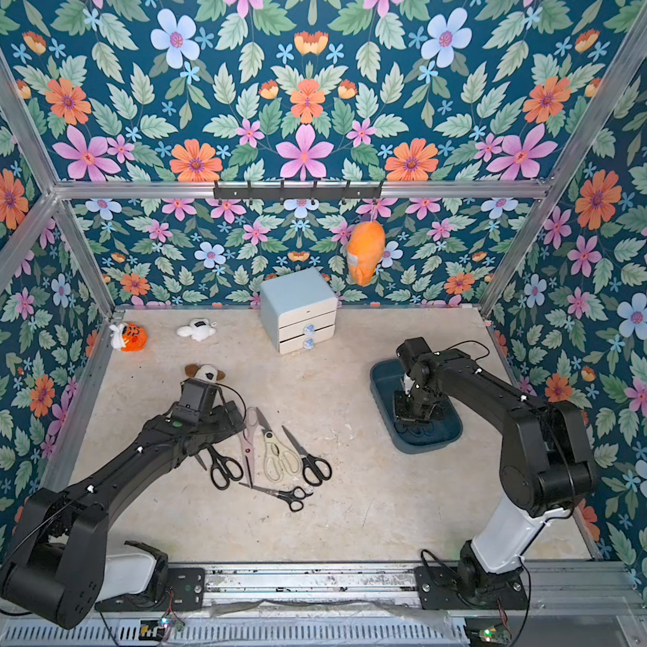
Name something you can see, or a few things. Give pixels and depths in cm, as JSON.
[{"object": "black handled scissors", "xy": [316, 470], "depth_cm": 90.2}, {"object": "cream kitchen scissors", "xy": [279, 457], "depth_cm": 91.6}, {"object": "small thin black scissors", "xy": [295, 497], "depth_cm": 86.1}, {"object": "orange white plush toy", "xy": [128, 337], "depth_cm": 108.4}, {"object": "all black scissors", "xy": [224, 469], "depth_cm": 90.2}, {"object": "black hook rail", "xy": [249, 193], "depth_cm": 93.6}]
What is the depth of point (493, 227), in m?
1.058
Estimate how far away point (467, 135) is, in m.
0.871
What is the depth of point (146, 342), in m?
1.124
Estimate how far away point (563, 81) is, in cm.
78.9
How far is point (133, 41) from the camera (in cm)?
73.5
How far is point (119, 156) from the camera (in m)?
0.902
